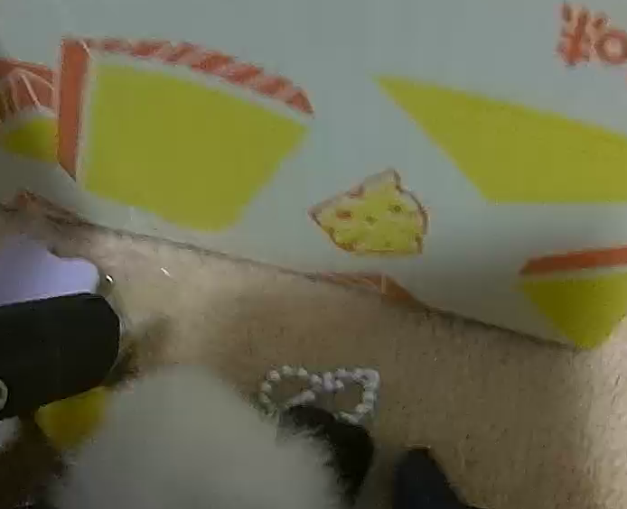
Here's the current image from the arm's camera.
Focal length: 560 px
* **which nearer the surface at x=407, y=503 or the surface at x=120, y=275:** The surface at x=407, y=503
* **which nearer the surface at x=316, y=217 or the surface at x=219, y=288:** The surface at x=316, y=217
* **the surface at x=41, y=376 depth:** 8 centimeters
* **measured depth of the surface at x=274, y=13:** 8 centimeters
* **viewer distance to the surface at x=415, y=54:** 8 centimeters
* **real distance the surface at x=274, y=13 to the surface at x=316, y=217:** 5 centimeters
